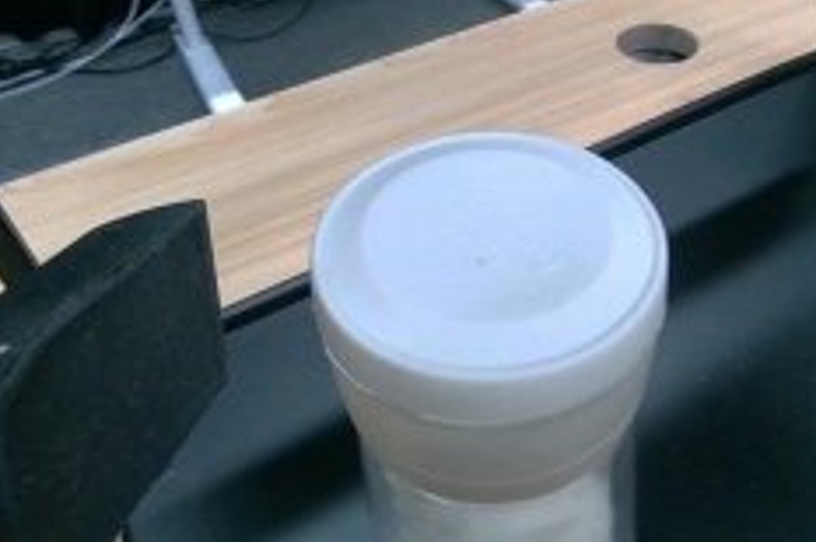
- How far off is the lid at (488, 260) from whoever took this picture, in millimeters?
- 116mm from the camera.
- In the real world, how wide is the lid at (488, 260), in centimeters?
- That'd be about 5.3cm.
